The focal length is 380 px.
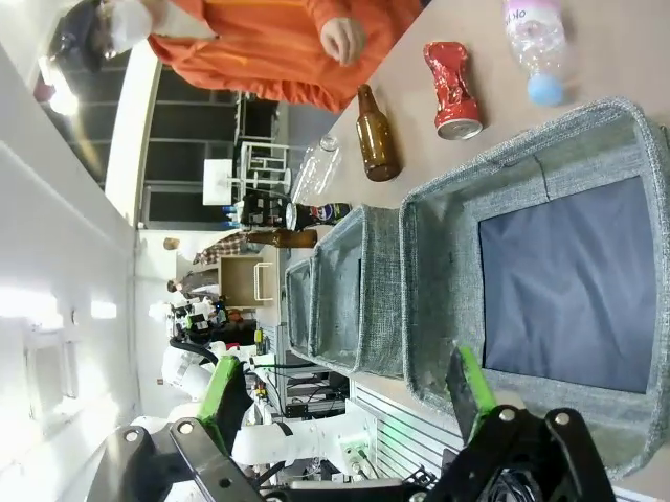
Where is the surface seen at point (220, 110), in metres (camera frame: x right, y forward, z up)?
(-1.835, 5.516, 2.361)

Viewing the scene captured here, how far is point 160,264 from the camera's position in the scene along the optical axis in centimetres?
505.6

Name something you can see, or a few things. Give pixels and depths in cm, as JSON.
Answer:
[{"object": "red can", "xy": [450, 90], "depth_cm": 38.3}]

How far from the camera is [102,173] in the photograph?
437.4 cm

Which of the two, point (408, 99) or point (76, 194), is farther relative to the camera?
point (76, 194)

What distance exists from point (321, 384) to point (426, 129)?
86.00 inches

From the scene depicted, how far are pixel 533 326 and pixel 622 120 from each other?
208mm

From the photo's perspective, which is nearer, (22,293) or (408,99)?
(408,99)

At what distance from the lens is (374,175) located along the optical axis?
1.963 ft

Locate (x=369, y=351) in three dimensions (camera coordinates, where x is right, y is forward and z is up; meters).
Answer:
(0.039, 0.436, -0.109)

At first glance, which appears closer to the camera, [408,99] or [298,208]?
[408,99]

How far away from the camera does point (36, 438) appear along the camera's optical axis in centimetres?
177.1

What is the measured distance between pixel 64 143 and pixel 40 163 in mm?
536

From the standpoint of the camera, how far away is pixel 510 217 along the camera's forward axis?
34.8 centimetres

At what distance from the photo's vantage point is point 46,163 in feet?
7.72

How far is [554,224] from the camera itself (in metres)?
0.29

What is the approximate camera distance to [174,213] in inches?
205.85

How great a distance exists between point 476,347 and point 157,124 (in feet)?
19.84
